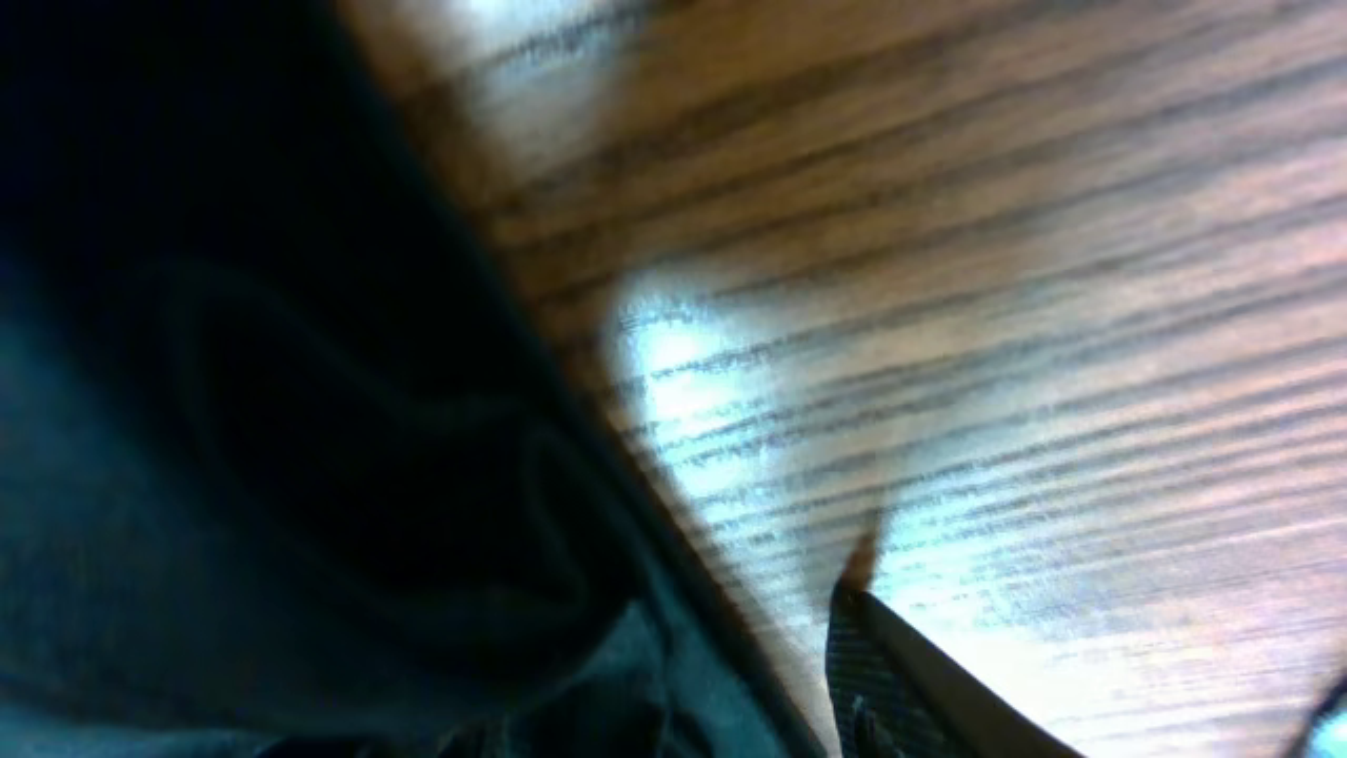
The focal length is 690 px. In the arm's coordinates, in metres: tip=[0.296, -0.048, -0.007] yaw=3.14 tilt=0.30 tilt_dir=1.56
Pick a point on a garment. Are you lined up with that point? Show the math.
Garment: pixel (310, 462)
Where the gripper would land: (665, 627)
Offset right in the image ≈ -0.033 m
Offset up in the image ≈ 0.041 m
Image right, in the arm's axes = (cos(yaw), sin(yaw)) = (cos(3.14), sin(3.14)) = (-1.000, 0.002)
Image up, in the arm's axes = (-sin(yaw), cos(yaw)) = (-0.002, -1.000)
Move = offset right · image right + offset up · image up = -0.033 · (-1.000, 0.002) + 0.041 · (-0.002, -1.000) = (0.033, -0.041) m
New position = tip + move = (0.296, -0.048) + (0.033, -0.041) = (0.329, -0.089) m
Distance to move = √(0.033² + (-0.041)²) = 0.053 m
Lined up (within 0.02 m)? 0.053 ≥ 0.02, so no
